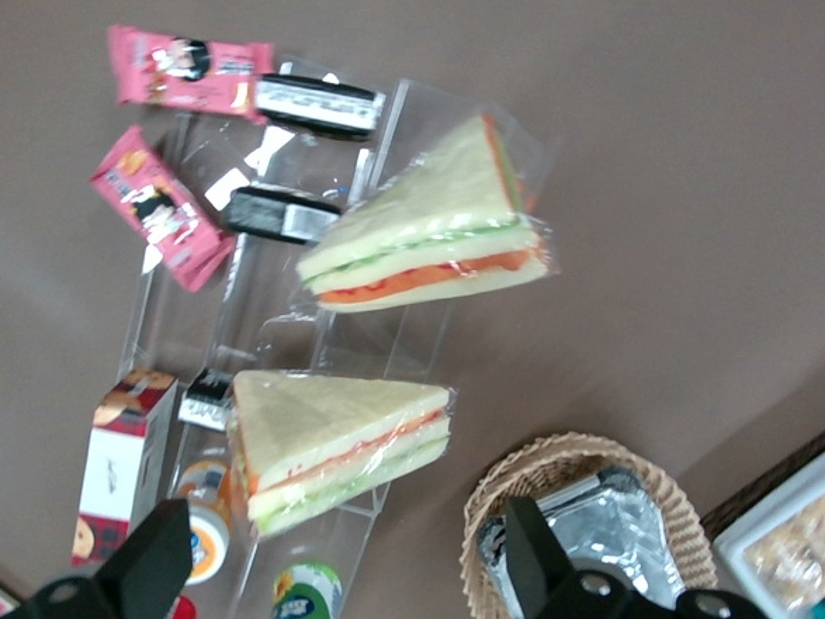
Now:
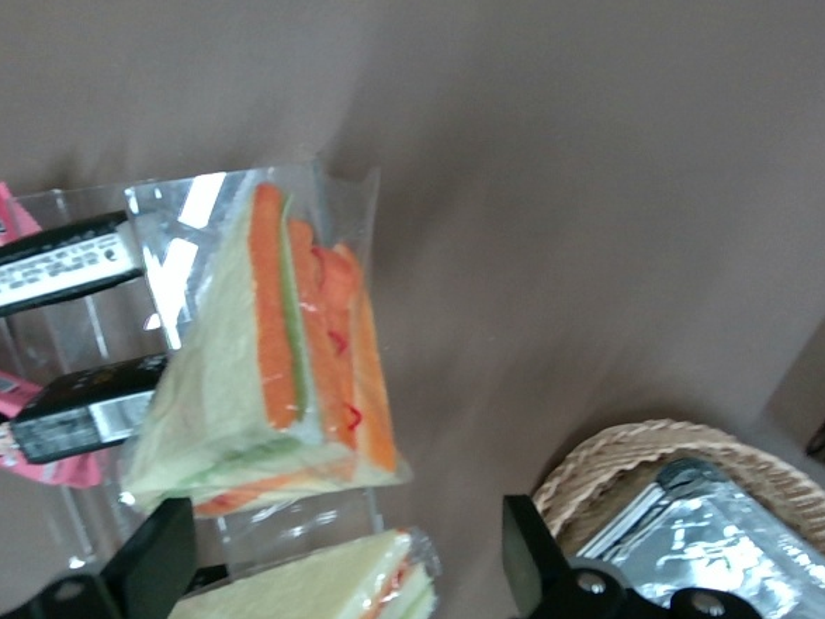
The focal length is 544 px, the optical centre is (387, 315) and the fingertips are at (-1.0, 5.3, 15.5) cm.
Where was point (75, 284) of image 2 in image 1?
[330, 121]
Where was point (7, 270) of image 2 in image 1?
[295, 91]
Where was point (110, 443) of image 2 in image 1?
[284, 237]
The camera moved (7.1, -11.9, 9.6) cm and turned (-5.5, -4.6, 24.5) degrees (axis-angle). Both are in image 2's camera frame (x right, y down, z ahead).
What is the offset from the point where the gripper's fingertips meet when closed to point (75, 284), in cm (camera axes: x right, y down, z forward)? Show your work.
In image 1: (330, 121)
Lens distortion: small
With the camera's turn undone = (330, 121) rotated by (5.5, 4.6, -24.5) degrees = (283, 98)
Disparity in x = 283 - 75 = 208 px
Pixels from centre = 283 - 387 = -104 px
Depth = (focal length × move right - pixels from centre × move ahead) / disparity = (544 × 7.1 - (-104) × 9.6) / 208 = (3862.4 - (-998.4)) / 208 = 4860.8 / 208 = 23.4 cm
Right of the camera ≈ -13.6 cm
Down from the camera ≈ -1.3 cm
From the fingertips = (right, down, depth) - fingertips = (-13.6, -1.3, 23.4) - (-1.0, 5.3, 15.5) = (-12.6, -6.6, 7.9) cm
Would the fingertips close on that exact spot? no
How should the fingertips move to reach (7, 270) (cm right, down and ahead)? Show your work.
In image 1: (295, 91)
Lens distortion: small
With the camera's turn undone = (295, 91) rotated by (5.5, 4.6, -24.5) degrees = (238, 85)
Disparity in x = 238 - 7 = 231 px
Pixels from centre = 238 - 387 = -149 px
Depth = (focal length × move right - pixels from centre × move ahead) / disparity = (544 × 7.1 - (-149) × 9.6) / 231 = (3862.4 - (-1430.4)) / 231 = 5292.8 / 231 = 22.9 cm
Right of the camera ≈ -16.2 cm
Down from the camera ≈ -1.9 cm
From the fingertips = (right, down, depth) - fingertips = (-16.2, -1.9, 22.9) - (-1.0, 5.3, 15.5) = (-15.2, -7.2, 7.4) cm
Would the fingertips close on that exact spot? no
